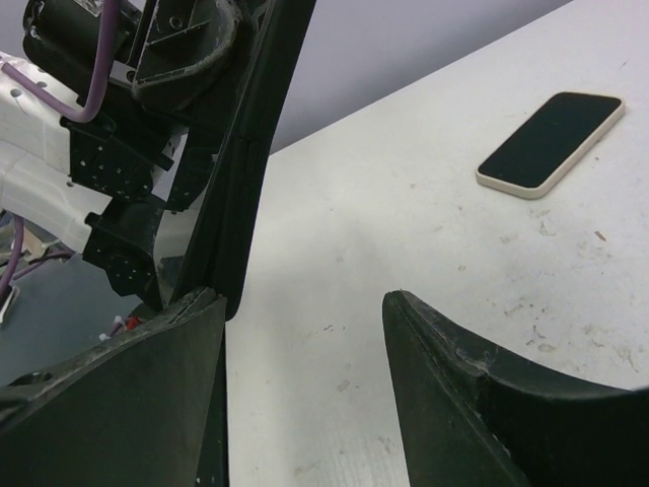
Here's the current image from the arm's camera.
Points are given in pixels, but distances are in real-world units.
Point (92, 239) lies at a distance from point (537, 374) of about 405 mm.
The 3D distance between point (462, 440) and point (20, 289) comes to 843 mm.
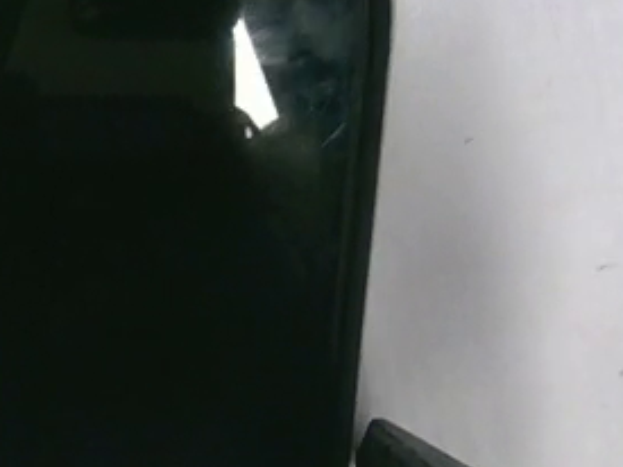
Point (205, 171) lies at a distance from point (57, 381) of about 36 mm.
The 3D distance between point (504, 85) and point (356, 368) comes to 43 mm.
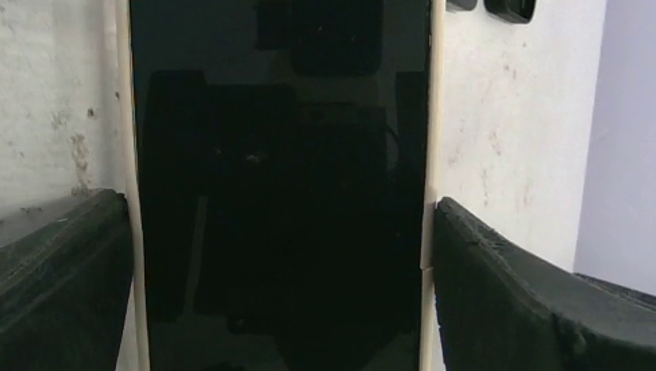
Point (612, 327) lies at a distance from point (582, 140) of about 653 mm.
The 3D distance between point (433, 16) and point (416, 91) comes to 17 mm.
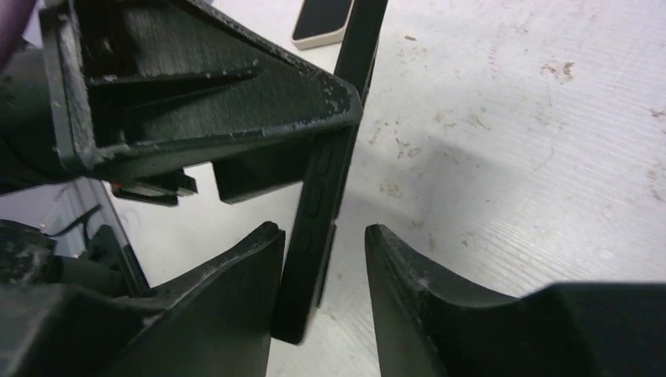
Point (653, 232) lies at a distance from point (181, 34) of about 227 mm.
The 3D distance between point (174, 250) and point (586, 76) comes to 383 mm.
